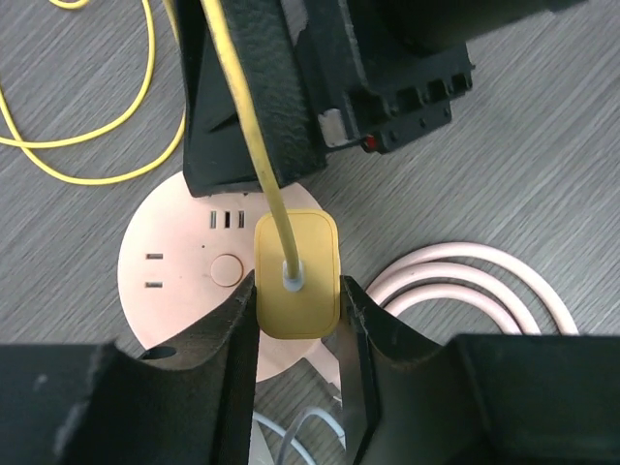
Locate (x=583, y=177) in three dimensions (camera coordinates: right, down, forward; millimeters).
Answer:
(136, -28, 188)

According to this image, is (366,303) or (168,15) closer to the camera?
(366,303)

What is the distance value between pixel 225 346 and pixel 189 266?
0.315 ft

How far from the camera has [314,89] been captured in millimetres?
95

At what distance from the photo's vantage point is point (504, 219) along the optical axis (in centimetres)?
18.9

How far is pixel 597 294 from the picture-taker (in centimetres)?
18.3

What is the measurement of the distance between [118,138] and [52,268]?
7.9cm

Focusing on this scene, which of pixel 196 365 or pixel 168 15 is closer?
pixel 196 365

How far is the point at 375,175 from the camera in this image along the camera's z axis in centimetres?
19.4

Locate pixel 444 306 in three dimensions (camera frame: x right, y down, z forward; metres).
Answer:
(0.066, 0.036, 0.188)

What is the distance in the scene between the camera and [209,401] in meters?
0.066

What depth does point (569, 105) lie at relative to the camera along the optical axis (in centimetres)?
19.1

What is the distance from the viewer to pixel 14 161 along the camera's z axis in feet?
0.683

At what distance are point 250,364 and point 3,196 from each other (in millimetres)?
187

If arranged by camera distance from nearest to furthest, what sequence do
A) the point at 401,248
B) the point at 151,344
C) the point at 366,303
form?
the point at 366,303
the point at 151,344
the point at 401,248

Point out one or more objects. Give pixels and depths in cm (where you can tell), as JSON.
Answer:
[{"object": "round pink socket", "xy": [184, 281], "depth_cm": 16.8}, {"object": "yellow plug", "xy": [297, 276], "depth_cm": 12.6}, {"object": "yellow cable", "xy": [248, 112]}]

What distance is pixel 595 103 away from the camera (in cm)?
19.0

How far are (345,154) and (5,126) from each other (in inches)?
7.47
